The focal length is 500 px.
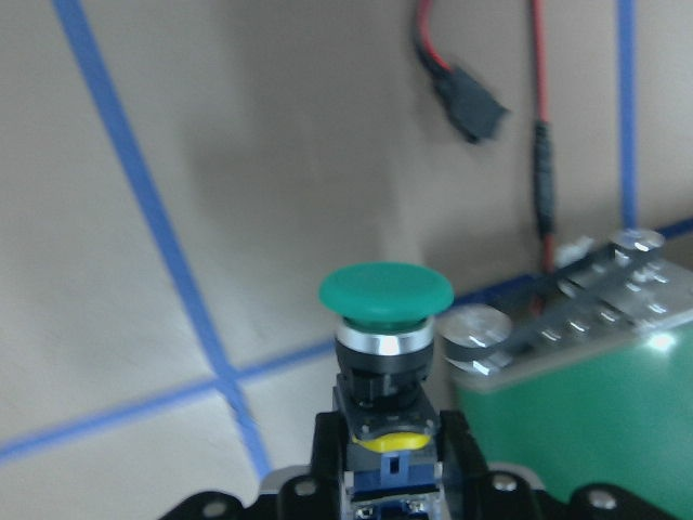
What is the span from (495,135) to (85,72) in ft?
0.59

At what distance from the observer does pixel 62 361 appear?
0.25 m

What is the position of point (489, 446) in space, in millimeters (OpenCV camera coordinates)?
(64, 84, 227)

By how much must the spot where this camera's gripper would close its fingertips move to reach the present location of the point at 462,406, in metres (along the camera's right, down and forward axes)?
(0.038, 0.007, 0.065)

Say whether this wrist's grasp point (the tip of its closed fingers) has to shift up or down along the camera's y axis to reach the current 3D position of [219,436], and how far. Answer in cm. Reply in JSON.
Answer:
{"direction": "down", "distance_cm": 4.0}

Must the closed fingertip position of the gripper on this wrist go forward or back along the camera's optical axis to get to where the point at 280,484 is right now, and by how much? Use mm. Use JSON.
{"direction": "back", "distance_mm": 34}

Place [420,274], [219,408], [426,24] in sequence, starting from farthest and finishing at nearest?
[219,408], [426,24], [420,274]

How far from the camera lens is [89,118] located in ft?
0.69

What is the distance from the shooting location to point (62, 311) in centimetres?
23.7

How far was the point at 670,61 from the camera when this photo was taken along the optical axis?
25.6cm

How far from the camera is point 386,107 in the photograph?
234mm

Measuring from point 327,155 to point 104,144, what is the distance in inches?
3.82

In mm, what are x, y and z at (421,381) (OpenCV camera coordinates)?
(21, 34, 144)

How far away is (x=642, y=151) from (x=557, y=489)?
182mm

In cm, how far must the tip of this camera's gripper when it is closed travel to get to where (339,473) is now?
3.9

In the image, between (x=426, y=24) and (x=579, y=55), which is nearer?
(x=426, y=24)

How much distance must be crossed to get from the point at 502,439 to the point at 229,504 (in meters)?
0.16

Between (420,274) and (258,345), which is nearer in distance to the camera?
(420,274)

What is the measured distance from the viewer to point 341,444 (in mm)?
147

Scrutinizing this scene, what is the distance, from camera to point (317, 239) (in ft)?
0.82

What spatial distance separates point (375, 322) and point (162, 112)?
141mm

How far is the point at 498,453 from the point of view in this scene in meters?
0.23

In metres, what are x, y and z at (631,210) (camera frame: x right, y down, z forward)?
(0.159, -0.029, 0.282)

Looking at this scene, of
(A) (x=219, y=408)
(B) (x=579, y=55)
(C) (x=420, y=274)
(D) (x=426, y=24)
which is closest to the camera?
(C) (x=420, y=274)

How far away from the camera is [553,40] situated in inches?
9.42

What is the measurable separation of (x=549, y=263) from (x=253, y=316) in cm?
16.3
